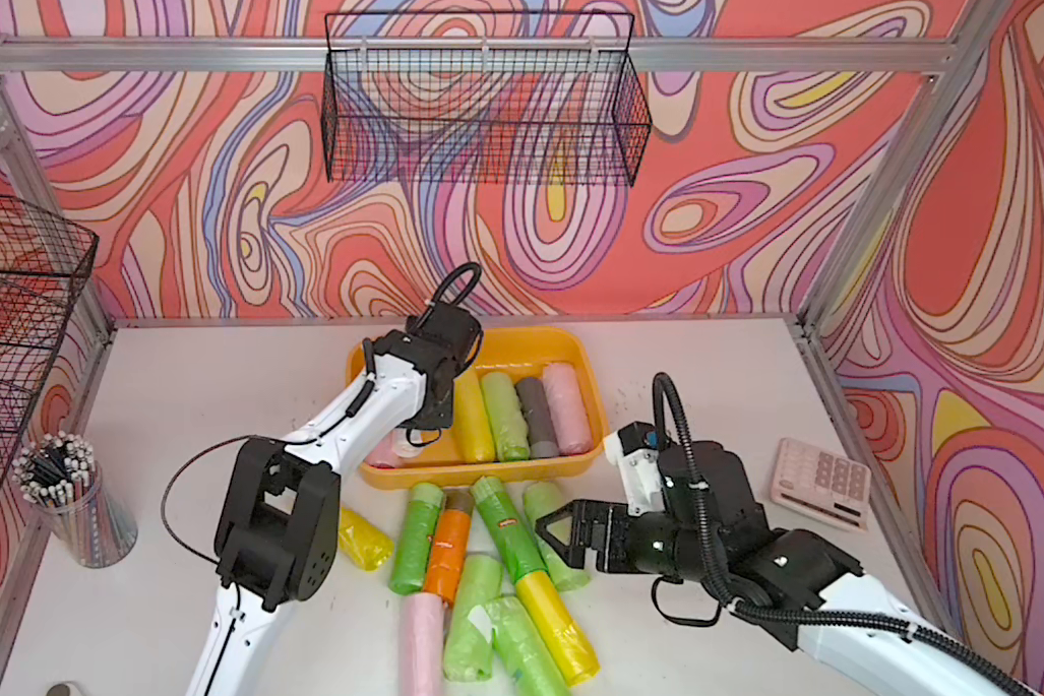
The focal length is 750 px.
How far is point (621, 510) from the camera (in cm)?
70.5
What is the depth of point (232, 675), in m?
0.64
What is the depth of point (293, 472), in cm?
64.6
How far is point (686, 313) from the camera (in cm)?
126.1
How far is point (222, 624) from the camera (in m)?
0.65
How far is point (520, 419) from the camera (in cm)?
104.2
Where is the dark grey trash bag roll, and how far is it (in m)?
(540, 431), 1.041 m
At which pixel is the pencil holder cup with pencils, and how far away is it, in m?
(57, 472), 0.872 m
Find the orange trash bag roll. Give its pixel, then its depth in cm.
(442, 577), 91.8 cm
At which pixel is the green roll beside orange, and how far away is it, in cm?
(419, 529), 94.8 cm
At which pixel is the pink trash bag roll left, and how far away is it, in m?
(423, 617), 0.868 m
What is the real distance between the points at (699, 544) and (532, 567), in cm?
33.7
